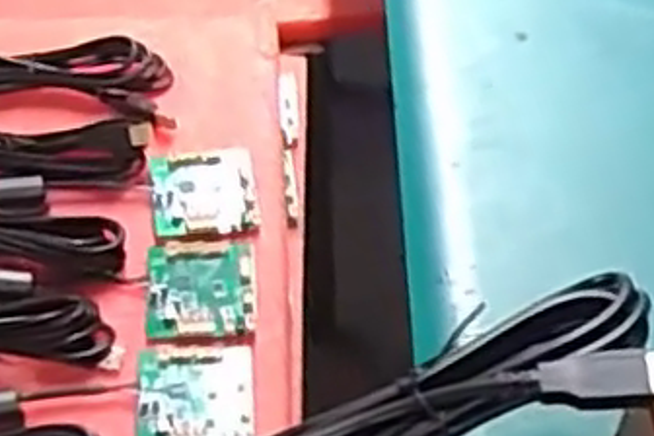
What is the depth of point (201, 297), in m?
0.64
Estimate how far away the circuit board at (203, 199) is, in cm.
68.0
